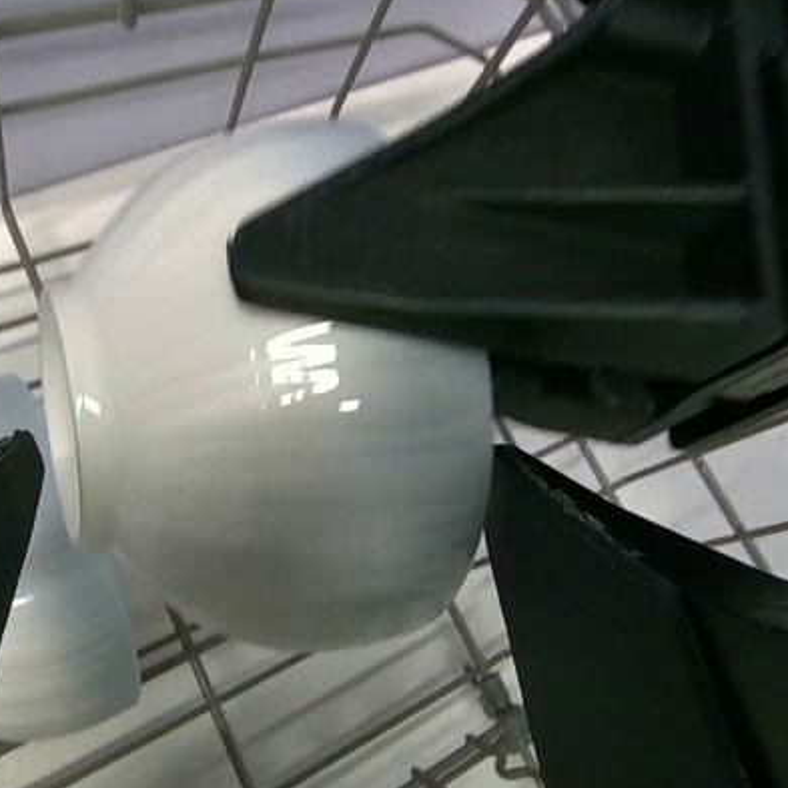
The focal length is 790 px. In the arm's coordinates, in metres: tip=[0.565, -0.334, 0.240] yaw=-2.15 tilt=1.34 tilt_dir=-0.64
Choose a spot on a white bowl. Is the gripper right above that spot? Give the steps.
White bowl: at (287, 466)
Going straight down, the gripper lands at: (256, 459)
Offset right in the image ≈ -0.001 m
Offset up in the image ≈ -0.009 m
Image right, in the arm's axes = (cos(yaw), sin(yaw)) = (cos(-2.15), sin(-2.15)) = (-0.547, -0.837)
Image up, in the arm's axes = (-sin(yaw), cos(yaw)) = (0.837, -0.547)
Move = offset right * image right + offset up * image up = -0.001 * (-0.547, -0.837) + (-0.009) * (0.837, -0.547) = (-0.007, 0.006) m
Target = tip + move = (0.565, -0.334) + (-0.007, 0.006) = (0.558, -0.328) m
Length of the move = sqrt((-0.007)^2 + 0.006^2) = 0.009 m
Lined up (within 0.02 m)? 0.009 < 0.02, so yes
